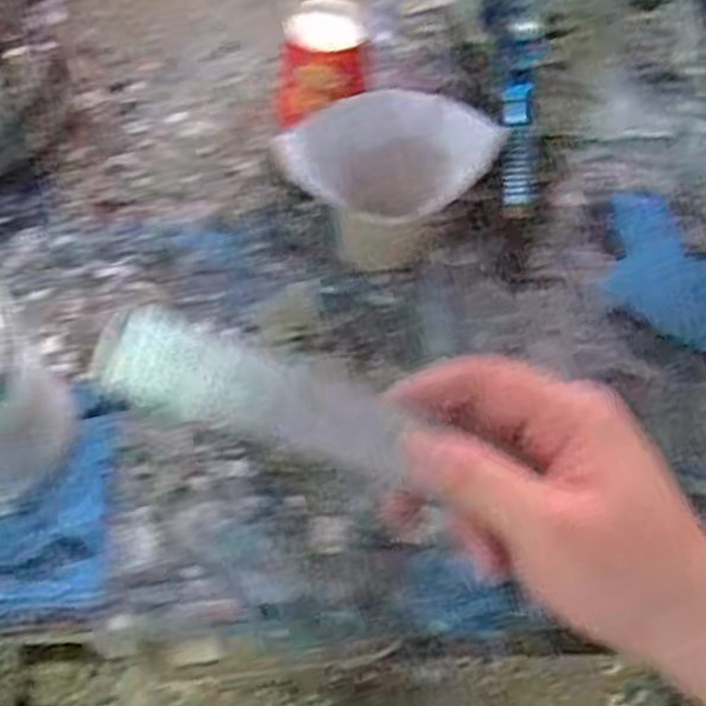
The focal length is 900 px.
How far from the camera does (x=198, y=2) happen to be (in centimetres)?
79.6

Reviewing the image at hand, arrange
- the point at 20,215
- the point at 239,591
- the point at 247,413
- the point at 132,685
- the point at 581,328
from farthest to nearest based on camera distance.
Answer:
the point at 132,685 > the point at 20,215 > the point at 581,328 > the point at 239,591 > the point at 247,413

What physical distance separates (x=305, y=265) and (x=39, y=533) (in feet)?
0.855

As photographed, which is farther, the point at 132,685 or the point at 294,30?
the point at 132,685

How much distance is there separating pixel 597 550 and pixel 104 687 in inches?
49.84

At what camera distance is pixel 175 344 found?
33.6 cm

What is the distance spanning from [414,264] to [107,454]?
25.8 centimetres

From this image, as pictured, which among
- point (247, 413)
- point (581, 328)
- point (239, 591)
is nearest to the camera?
point (247, 413)

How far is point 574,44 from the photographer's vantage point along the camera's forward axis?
75.4 centimetres

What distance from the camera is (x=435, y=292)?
0.657 m

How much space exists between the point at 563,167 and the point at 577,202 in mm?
43

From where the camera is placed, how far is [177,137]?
0.725 meters

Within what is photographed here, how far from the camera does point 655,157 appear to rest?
2.313 ft

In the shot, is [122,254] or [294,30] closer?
[294,30]

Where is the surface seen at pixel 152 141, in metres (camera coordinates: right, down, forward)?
(-0.162, -0.171, 0.723)

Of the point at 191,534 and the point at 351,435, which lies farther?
the point at 191,534

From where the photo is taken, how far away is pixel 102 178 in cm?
70.8

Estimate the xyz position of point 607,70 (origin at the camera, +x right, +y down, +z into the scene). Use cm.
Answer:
(20.9, -23.2, 73.0)

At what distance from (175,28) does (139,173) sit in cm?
15.9

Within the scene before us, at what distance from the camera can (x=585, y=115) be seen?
2.368 feet

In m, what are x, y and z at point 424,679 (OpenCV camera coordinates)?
(0.113, 0.518, 1.428)

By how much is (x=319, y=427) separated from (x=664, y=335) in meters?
0.349

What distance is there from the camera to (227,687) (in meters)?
1.379
